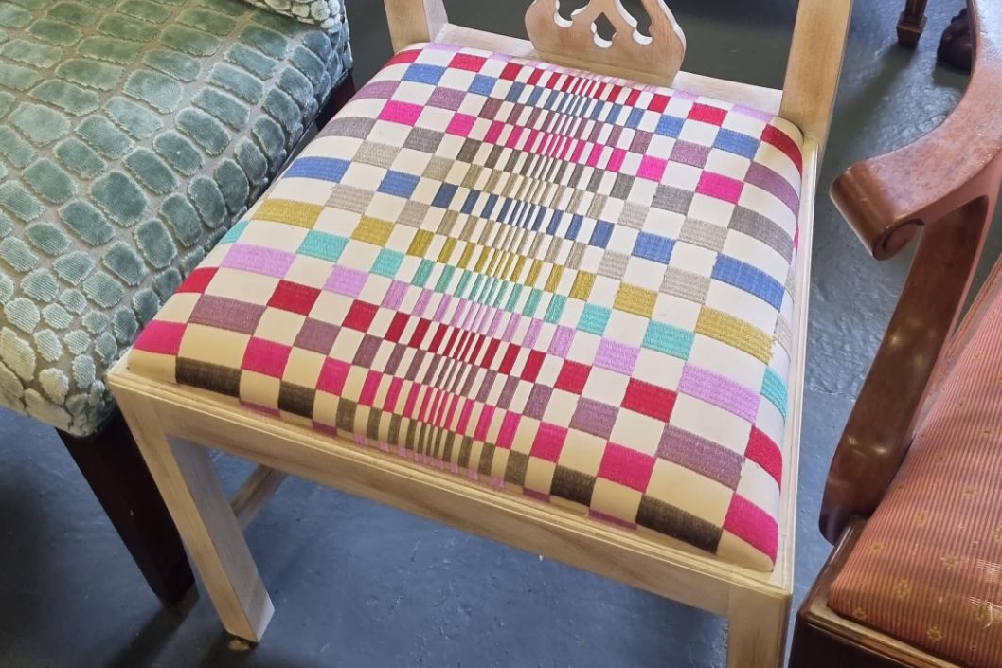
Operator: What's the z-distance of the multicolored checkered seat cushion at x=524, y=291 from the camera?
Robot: 4.1 feet.
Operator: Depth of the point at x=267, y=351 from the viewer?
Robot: 4.1 feet.
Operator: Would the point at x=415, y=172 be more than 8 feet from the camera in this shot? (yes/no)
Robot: No.
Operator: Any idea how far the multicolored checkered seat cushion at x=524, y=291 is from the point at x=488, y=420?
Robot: 0.3 feet.
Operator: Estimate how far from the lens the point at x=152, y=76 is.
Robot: 4.8 feet.
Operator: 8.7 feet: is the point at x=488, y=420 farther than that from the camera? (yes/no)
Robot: No.
